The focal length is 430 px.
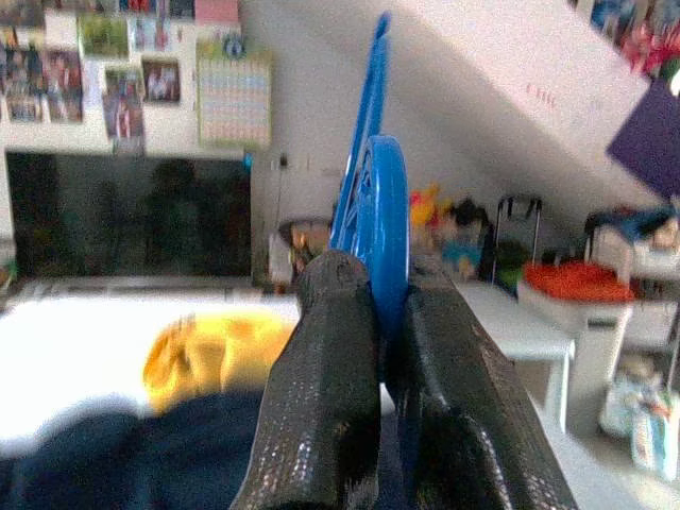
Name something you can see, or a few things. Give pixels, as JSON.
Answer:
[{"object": "hanger", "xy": [374, 213]}]

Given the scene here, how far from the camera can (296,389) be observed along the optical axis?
60 millimetres

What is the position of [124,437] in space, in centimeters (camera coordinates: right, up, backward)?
(-12.8, -11.2, -25.7)

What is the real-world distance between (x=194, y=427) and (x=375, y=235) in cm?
23.8

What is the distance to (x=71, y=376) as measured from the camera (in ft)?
1.621

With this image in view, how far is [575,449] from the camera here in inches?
15.92

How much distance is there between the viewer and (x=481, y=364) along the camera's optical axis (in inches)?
2.45

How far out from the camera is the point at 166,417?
0.278 metres

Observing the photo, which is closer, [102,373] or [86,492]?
[86,492]

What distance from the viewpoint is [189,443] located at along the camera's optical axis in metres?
0.254

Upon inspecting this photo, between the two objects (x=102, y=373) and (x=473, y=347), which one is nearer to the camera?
(x=473, y=347)

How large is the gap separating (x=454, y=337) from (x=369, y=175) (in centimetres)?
3.7

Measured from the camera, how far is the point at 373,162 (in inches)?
3.35

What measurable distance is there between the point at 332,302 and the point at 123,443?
245 millimetres

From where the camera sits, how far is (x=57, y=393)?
0.456 metres

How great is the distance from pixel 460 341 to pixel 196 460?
22.9 centimetres

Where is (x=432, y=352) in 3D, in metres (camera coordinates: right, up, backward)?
(0.014, -0.015, -0.064)
